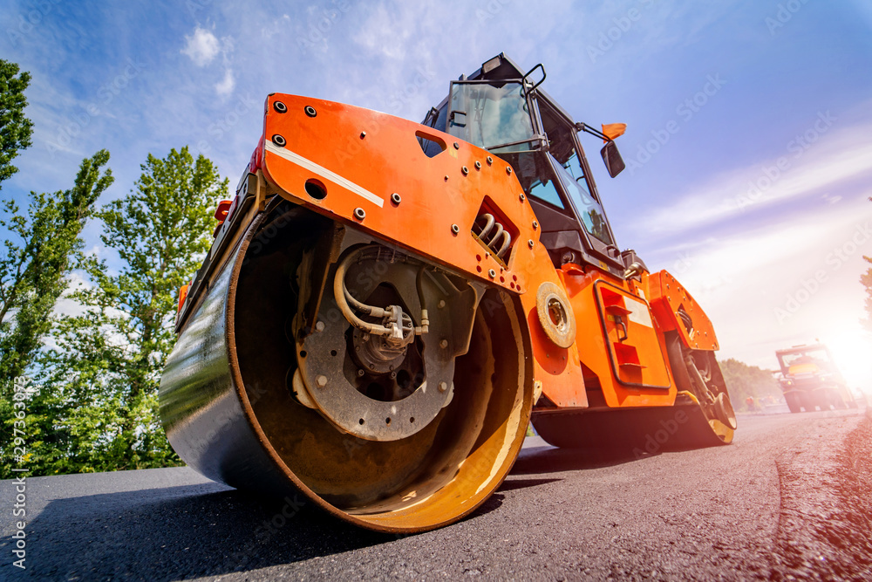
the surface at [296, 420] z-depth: 5.7 feet
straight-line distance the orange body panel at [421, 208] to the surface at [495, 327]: 2.3 feet
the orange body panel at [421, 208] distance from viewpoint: 5.5 feet
